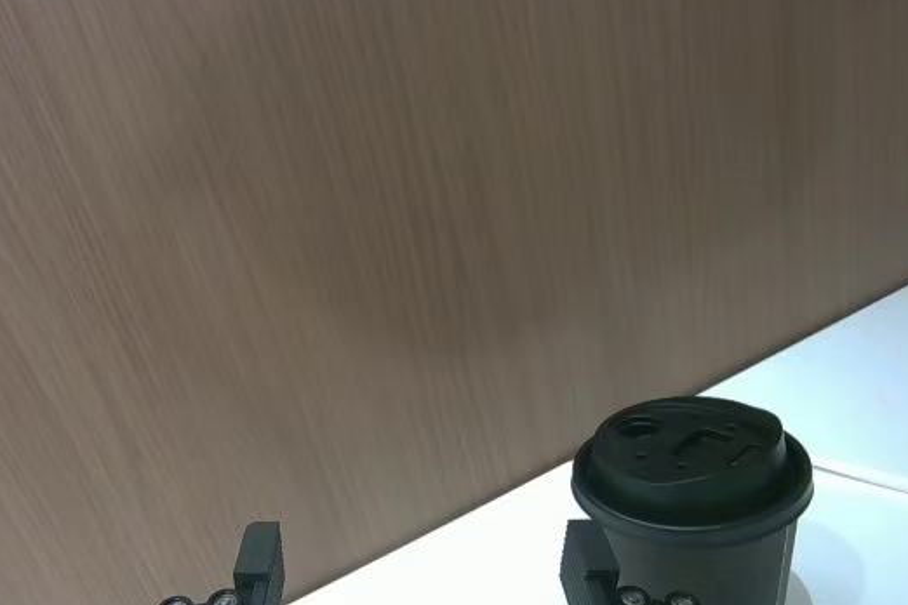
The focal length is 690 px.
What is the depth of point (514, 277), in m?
0.423
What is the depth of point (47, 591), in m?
0.358
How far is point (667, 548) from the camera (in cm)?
25.2
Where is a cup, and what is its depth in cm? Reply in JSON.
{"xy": [696, 485], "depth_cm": 24.7}
